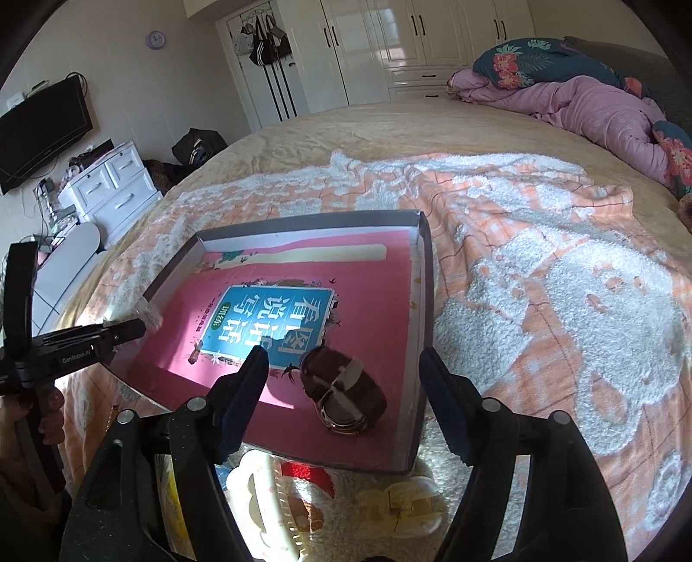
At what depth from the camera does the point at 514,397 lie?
13.1cm

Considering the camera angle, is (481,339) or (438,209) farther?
(438,209)

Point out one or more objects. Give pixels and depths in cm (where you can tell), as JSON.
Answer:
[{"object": "pale yellow clip", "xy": [402, 497], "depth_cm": 9.6}, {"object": "shallow grey tray", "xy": [426, 281], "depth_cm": 19.1}, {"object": "pink quilt", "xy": [584, 104]}, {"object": "pink book", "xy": [277, 320], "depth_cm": 22.6}, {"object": "brown-strapped wristwatch", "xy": [346, 389]}]

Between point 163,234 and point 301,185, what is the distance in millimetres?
313

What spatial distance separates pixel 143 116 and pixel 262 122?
1771 millimetres

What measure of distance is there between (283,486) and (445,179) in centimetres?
38.8

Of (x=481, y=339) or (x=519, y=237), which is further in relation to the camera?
(x=519, y=237)

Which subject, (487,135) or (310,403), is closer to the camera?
(310,403)

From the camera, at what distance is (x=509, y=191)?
294mm

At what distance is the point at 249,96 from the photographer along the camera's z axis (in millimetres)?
2553

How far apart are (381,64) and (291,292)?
2.548 metres

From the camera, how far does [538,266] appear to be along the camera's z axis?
0.207 m

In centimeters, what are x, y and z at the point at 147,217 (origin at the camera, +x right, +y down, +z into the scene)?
(-58.1, -19.8, 61.2)

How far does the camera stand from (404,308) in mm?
213

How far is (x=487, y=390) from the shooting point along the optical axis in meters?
0.144

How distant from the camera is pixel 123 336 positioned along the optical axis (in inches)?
6.91

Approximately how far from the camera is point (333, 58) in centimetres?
177.7

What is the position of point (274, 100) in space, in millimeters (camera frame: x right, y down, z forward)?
(-838, -2245, 2608)
